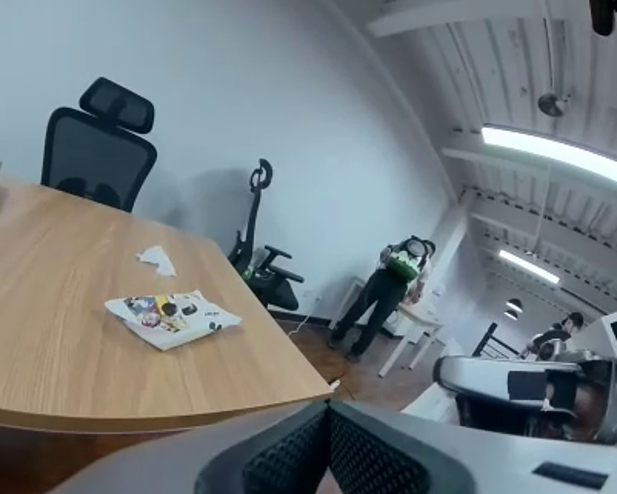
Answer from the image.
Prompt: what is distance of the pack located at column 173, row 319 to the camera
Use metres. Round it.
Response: 0.29 m

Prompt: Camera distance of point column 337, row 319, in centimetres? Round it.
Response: 280 cm

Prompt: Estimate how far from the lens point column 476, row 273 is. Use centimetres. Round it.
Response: 452 cm

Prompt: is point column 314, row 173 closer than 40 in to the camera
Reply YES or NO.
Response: NO

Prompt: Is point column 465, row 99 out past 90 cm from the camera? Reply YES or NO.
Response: YES

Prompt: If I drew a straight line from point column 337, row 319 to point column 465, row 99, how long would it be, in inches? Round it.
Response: 117 in

